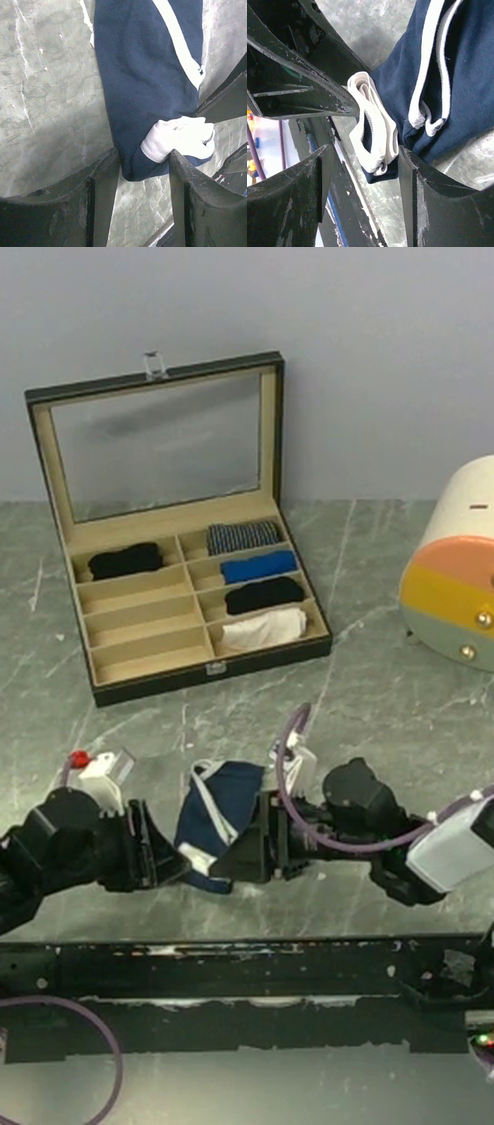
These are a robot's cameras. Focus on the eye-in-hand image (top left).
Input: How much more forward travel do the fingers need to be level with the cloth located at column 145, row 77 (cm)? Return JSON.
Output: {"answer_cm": 3.3}
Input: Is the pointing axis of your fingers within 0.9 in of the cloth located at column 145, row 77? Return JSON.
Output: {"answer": false}
